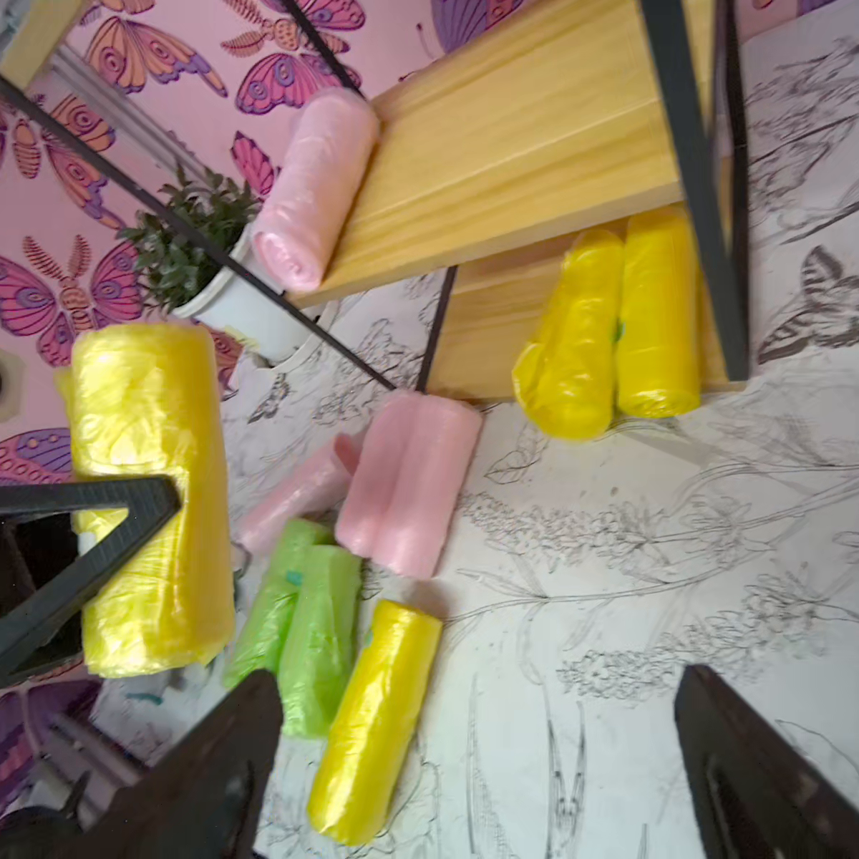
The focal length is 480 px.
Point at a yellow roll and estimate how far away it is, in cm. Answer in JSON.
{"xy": [375, 714], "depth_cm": 32.7}
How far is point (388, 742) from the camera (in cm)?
32.6
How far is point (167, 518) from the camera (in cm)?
19.1
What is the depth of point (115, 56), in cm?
64.5
